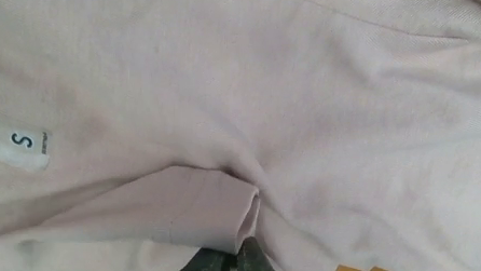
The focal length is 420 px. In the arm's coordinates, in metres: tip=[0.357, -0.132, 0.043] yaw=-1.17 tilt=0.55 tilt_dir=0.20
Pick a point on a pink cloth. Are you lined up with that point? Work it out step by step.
Pink cloth: pixel (227, 203)
Going straight down, the gripper lands at: (227, 213)
Gap right in the picture: about -0.002 m
Gap up in the picture: about 0.012 m
Picture right, in the arm's axes = (cos(yaw), sin(yaw)) = (cos(-1.17), sin(-1.17)) = (0.390, -0.921)
Picture up, in the arm's axes = (-sin(yaw), cos(yaw)) = (0.921, 0.390)
Move = gap right * picture right + gap up * picture up = -0.002 * (0.390, -0.921) + 0.012 * (0.921, 0.390) = (0.010, 0.007) m
Target = tip + move = (0.357, -0.132) + (0.010, 0.007) = (0.367, -0.125) m
Length of the move = sqrt(0.010^2 + 0.007^2) = 0.012 m
Lined up (within 0.02 m)? 0.012 < 0.02, so yes
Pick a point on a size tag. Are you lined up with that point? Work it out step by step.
Size tag: pixel (22, 146)
Going straight down, the gripper lands at: (227, 213)
Gap right in the picture: about -0.076 m
Gap up in the picture: about 0.031 m
Picture right, in the arm's axes = (cos(yaw), sin(yaw)) = (cos(-1.17), sin(-1.17)) = (0.390, -0.921)
Picture up, in the arm's axes = (-sin(yaw), cos(yaw)) = (0.921, 0.390)
Move = gap right * picture right + gap up * picture up = -0.076 * (0.390, -0.921) + 0.031 * (0.921, 0.390) = (-0.001, 0.082) m
Target = tip + move = (0.357, -0.132) + (-0.001, 0.082) = (0.356, -0.050) m
Length of the move = sqrt((-0.001)^2 + 0.082^2) = 0.082 m
Lined up (within 0.02 m)? 0.082 >= 0.02, so no
